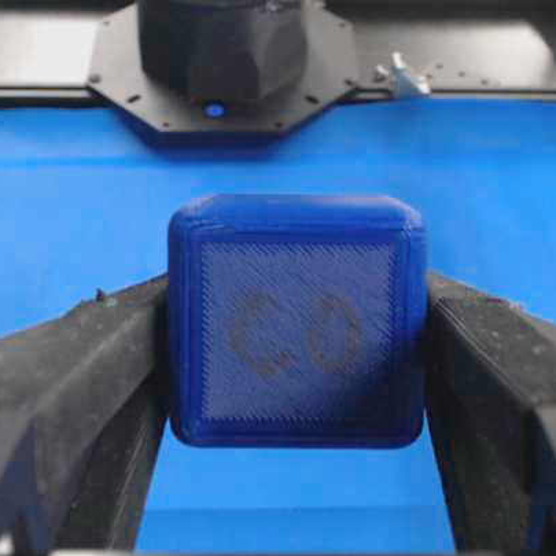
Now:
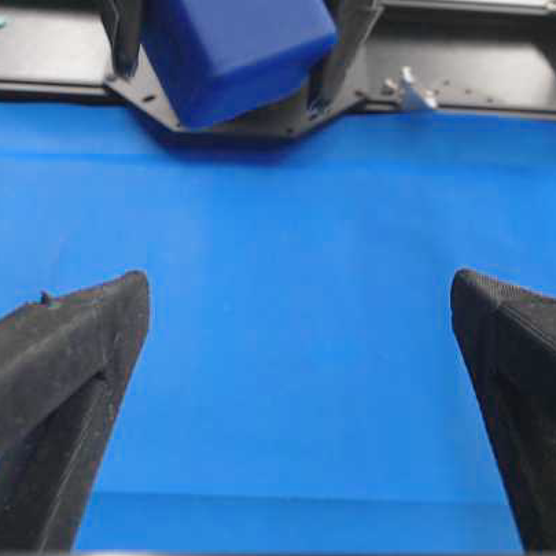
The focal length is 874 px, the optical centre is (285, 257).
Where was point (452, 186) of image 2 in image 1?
[448, 173]
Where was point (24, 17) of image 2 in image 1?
[5, 19]
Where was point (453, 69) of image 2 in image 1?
[446, 52]
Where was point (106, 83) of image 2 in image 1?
[89, 84]
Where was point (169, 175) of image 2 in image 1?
[157, 176]
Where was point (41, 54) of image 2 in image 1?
[24, 57]
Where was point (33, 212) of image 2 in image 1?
[20, 221]
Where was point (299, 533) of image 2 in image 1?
[302, 543]
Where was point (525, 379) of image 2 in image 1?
on the gripper
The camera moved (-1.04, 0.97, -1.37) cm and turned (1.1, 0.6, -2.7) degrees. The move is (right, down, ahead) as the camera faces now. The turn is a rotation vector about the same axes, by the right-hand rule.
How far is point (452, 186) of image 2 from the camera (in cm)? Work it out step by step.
Match in image 1: (448, 173)
Lens distortion: small
With the camera's turn undone = (448, 173) rotated by (-1.1, -0.6, 2.7) degrees = (442, 198)
Disparity in y = 198 − 186 = 12 px
Pixels from centre = 198 − 257 = -59 px
Depth = (focal length × move down − pixels from centre × move ahead) / disparity = (874 × 0.97 − (-59) × (-1.37)) / 12 = (847.78 − 80.83) / 12 = 766.95 / 12 = 63.9 cm
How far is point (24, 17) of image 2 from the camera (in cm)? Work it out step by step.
Match in image 1: (5, 19)
Lens distortion: small
With the camera's turn undone = (5, 19) rotated by (-1.1, -0.6, 2.7) degrees = (7, 23)
Disparity in x = 7 − 24 = -17 px
Pixels from centre = 7 − 285 = -278 px
Depth = (focal length × move right − pixels from centre × move ahead) / disparity = (874 × (-1.04) − (-278) × (-1.37)) / (-17) = (-908.96 − 380.86) / (-17) = -1289.82 / (-17) = 75.9 cm
